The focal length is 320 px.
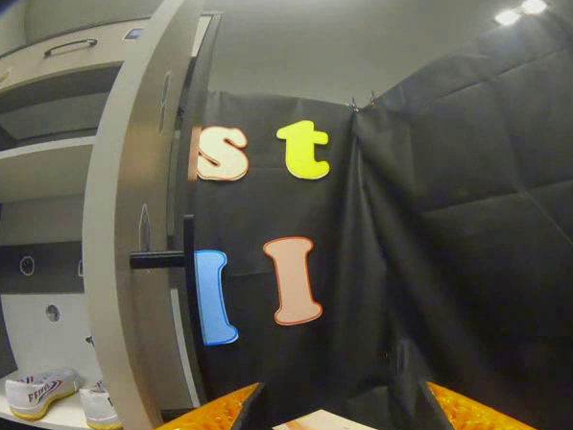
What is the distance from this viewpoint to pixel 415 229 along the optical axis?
36.15 inches

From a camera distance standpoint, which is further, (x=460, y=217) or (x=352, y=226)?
(x=352, y=226)

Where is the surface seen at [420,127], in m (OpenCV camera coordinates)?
(0.424, -0.344, 0.913)

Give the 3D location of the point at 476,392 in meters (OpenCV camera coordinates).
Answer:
(0.513, 0.549, 0.596)

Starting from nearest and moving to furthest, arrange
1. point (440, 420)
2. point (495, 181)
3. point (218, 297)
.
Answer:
point (440, 420), point (495, 181), point (218, 297)

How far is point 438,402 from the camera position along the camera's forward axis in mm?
97

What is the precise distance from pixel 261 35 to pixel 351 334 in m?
1.626

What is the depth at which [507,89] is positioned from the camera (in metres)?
0.586

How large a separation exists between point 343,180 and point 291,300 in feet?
1.916

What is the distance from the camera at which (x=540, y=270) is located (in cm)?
49.3

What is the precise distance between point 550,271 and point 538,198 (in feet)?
0.618

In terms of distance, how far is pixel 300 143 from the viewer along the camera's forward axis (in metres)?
1.252

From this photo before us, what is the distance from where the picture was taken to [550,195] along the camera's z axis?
0.483m

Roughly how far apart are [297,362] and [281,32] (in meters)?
1.727

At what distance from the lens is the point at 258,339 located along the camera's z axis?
0.984 m

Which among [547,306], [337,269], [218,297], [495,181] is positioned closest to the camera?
[547,306]

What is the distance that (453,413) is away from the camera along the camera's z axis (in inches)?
3.41

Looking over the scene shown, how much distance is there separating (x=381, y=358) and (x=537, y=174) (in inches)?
35.25

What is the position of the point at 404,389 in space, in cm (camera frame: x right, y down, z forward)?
(40.2, 70.0, 87.1)

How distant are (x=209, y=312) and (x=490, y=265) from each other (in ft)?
2.733

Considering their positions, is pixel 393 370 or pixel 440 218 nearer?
pixel 440 218

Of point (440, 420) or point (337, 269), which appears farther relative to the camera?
point (337, 269)

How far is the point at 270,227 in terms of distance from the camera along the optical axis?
1.120 m
